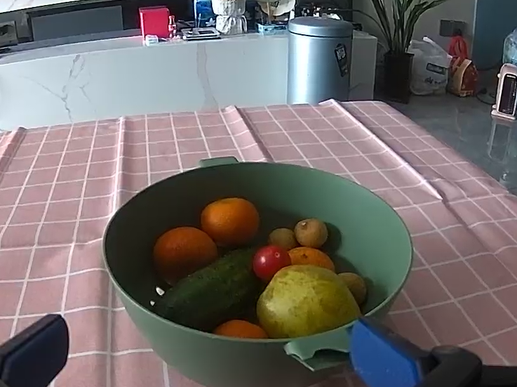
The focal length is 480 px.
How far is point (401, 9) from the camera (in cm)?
182.5
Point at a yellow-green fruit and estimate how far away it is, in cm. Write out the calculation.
Location: (305, 299)
Edge pixels: (257, 313), (347, 286)
Size in pixels = sqrt((347 - 257)**2 + (313 - 286)**2) = 94 px
Actual size ~ 5.7 cm
Distance from the camera = focal length * actual size / size in pixels = 480 * 5.7 / 94 = 29.1 cm
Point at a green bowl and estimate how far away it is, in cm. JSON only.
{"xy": [368, 236], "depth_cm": 32.8}
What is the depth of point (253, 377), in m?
0.23
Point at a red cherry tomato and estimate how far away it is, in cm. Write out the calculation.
Location: (269, 259)
Edge pixels: (254, 272), (284, 249)
Size in pixels = sqrt((284 - 254)**2 + (272 - 249)**2) = 38 px
Actual size ~ 2.6 cm
Distance from the camera = focal length * actual size / size in pixels = 480 * 2.6 / 38 = 32.8 cm
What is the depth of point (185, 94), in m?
1.85
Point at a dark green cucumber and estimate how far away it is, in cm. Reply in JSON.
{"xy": [223, 290], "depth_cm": 29.0}
